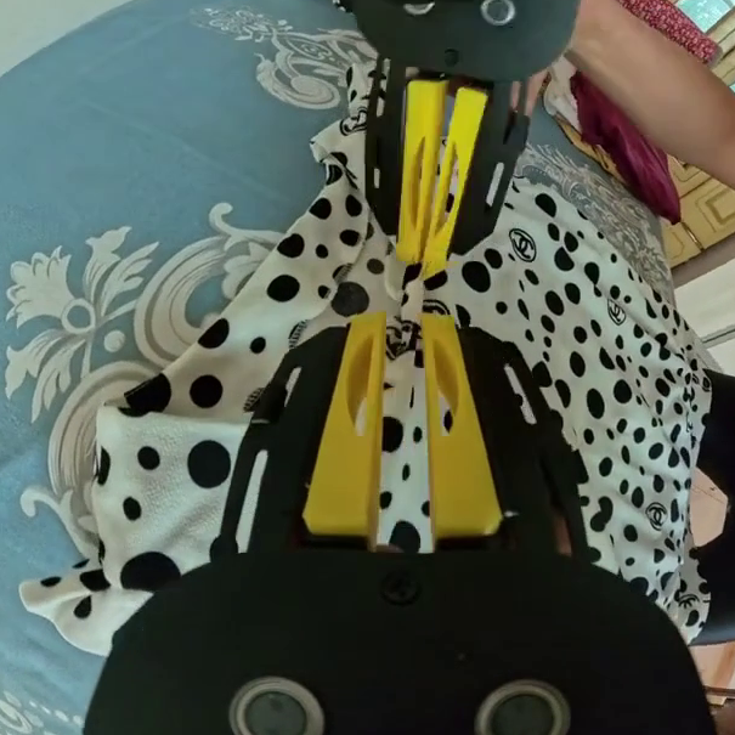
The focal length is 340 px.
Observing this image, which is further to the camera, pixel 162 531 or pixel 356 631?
pixel 162 531

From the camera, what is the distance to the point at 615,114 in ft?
1.702

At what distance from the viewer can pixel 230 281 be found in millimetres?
256

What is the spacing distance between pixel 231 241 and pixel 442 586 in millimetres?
285

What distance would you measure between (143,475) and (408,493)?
0.634ft

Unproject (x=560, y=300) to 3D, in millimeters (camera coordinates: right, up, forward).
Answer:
(244, 81, 380)

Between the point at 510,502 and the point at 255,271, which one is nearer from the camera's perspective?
the point at 510,502

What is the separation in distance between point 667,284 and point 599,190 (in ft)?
0.829

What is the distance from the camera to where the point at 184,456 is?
203mm

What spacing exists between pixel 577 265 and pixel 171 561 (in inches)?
21.26

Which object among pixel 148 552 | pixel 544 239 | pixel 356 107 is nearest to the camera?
pixel 148 552

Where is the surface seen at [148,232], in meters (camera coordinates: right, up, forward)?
(-0.185, 0.106, 0.238)

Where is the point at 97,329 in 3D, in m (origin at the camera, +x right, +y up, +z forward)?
(-0.203, 0.022, 0.210)

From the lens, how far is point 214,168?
270 millimetres

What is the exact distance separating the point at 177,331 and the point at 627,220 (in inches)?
31.64

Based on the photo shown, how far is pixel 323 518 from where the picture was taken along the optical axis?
0.067 metres

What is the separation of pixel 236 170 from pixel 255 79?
166mm

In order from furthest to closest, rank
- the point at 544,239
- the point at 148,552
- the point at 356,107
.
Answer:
the point at 544,239
the point at 356,107
the point at 148,552

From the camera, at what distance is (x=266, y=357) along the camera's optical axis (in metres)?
0.251

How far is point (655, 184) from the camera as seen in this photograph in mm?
551

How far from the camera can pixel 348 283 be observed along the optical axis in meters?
0.284

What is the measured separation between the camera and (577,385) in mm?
355

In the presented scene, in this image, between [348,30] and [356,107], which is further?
[348,30]
